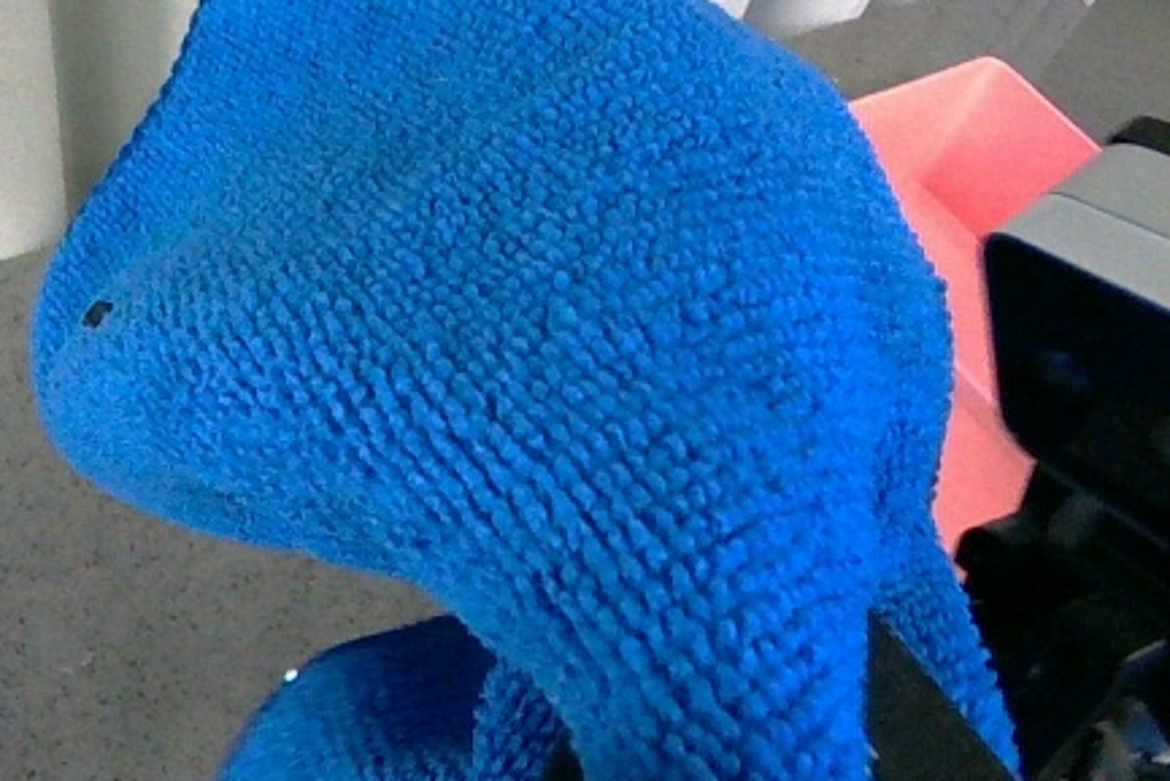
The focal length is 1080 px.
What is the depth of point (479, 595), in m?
0.072
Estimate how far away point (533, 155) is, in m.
0.094
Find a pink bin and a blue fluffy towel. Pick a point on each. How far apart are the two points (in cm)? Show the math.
Pink bin: at (974, 144), depth ~ 72.1 cm
Blue fluffy towel: at (487, 279), depth ~ 8.3 cm
Difference across the image ~ 27.5 cm
Depth difference = 72.1 - 8.3 = 63.8 cm
Straight-line distance = sqrt(difference across the image**2 + depth difference**2) = sqrt(27.5**2 + 63.8**2) = 69.5 cm
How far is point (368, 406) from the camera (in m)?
0.079
